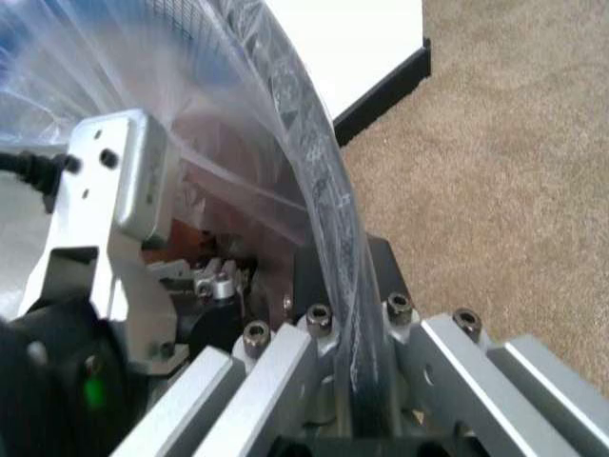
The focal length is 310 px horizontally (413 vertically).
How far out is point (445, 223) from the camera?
1.455 ft

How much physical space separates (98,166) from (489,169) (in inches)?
19.16

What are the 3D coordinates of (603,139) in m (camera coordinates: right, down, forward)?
(0.398, -0.091, 0.401)

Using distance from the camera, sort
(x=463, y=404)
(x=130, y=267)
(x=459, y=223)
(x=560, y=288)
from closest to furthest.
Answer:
(x=463, y=404), (x=130, y=267), (x=560, y=288), (x=459, y=223)

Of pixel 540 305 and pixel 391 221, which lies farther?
pixel 391 221

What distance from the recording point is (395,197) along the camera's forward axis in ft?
1.609

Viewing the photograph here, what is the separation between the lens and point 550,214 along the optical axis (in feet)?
1.287

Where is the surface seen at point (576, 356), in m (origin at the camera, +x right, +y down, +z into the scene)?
(0.296, 0.101, 0.328)

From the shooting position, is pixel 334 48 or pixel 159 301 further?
pixel 334 48

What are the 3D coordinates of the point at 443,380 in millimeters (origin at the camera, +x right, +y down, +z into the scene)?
(35, 27, 75)

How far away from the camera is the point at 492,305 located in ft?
1.243

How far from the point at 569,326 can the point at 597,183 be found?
15.1 centimetres

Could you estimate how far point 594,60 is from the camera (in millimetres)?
448

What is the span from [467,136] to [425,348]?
19.07 inches

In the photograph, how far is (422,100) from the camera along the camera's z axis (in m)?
0.547

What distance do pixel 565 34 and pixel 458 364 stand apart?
621mm

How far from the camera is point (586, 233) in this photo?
1.206ft

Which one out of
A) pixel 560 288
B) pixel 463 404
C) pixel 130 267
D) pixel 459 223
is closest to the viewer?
pixel 463 404

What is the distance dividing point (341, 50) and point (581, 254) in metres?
0.370

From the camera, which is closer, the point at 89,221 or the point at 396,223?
the point at 89,221

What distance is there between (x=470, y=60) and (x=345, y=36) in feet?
0.818

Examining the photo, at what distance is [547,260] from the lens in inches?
14.73

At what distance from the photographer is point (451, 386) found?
72 mm
